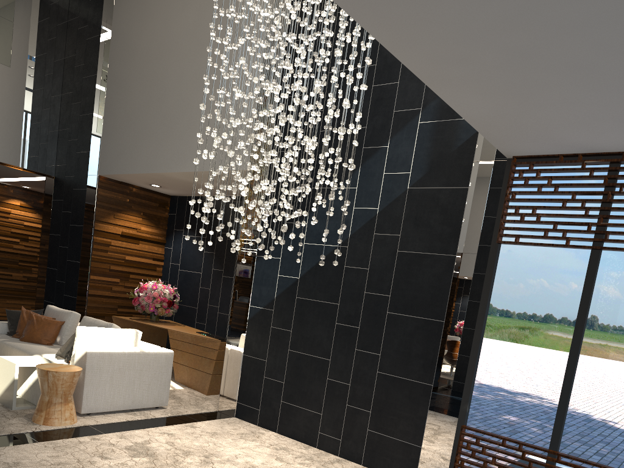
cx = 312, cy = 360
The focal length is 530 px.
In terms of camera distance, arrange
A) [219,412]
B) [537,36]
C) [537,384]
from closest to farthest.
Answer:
[537,36] < [537,384] < [219,412]

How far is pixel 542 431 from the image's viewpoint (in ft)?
13.1

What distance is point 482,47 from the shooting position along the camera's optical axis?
8.08 feet

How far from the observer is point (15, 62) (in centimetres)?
791

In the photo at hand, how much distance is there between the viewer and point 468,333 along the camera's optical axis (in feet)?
14.3

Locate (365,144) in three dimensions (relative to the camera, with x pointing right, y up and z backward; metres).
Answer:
(0.50, 2.03, -4.95)

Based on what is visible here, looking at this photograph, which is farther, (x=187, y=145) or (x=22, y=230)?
(x=22, y=230)

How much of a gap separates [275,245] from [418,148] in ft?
5.92

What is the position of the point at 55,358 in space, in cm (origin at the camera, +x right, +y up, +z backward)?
(-281, 2, -577)

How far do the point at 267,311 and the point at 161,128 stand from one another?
3.11 m

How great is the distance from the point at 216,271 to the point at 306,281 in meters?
3.15

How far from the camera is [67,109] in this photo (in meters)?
8.39

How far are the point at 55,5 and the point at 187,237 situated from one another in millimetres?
6804

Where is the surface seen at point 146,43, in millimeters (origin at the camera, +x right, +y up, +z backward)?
(-2223, 4256, -7061)

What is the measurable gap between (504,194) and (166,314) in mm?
5475

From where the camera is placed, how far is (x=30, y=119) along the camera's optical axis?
8.21 m

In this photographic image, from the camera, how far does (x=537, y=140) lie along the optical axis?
3.59 meters

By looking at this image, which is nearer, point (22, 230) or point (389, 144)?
point (389, 144)

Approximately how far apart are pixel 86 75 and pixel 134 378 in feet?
17.6

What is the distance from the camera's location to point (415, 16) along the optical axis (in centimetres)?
229

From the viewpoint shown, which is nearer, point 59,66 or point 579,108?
point 579,108

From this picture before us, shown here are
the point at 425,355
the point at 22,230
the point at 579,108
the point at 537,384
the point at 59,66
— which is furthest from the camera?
the point at 22,230

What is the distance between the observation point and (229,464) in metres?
4.50
